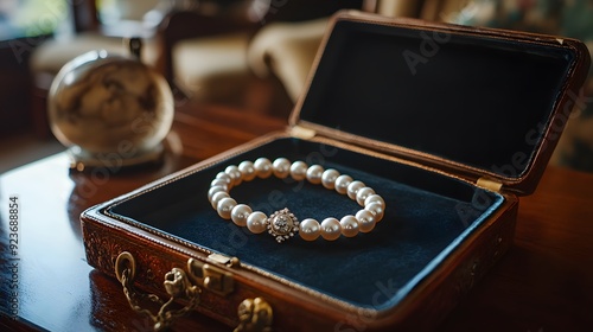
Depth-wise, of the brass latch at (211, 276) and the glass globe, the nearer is the brass latch.
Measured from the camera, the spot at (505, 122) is 46.9 centimeters away.
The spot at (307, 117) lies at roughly 52.3 centimeters from the camera.
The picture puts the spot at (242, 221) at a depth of 43.2 centimeters.
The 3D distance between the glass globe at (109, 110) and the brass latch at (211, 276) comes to 16.3 centimeters.
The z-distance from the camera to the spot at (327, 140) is 50.8 centimeters.
